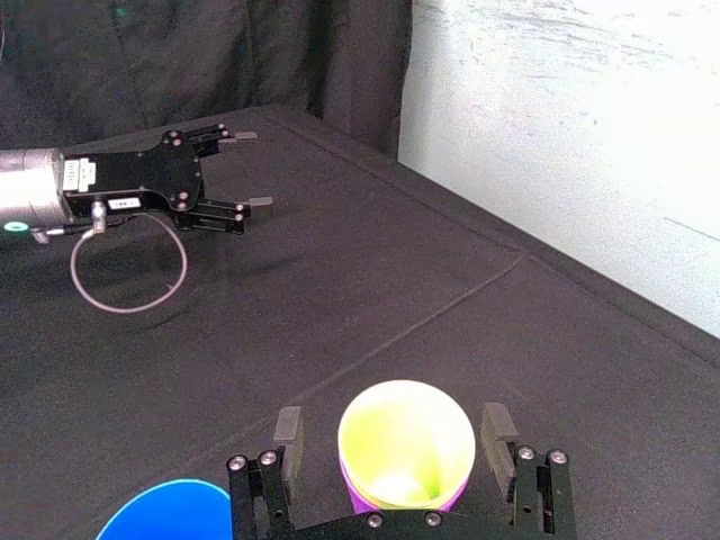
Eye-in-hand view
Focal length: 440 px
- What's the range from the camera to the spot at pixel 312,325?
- 39.1 centimeters
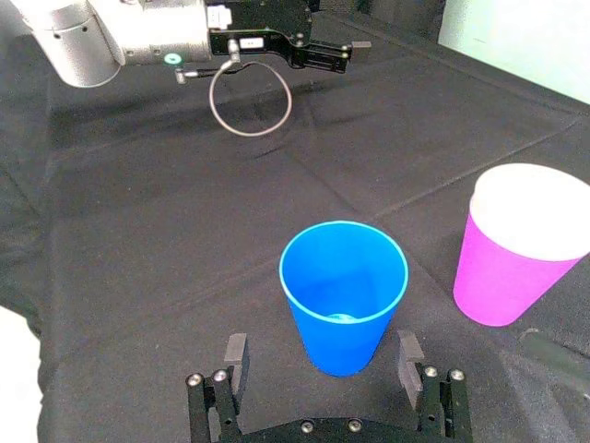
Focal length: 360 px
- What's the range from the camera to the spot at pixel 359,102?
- 47.0 centimeters
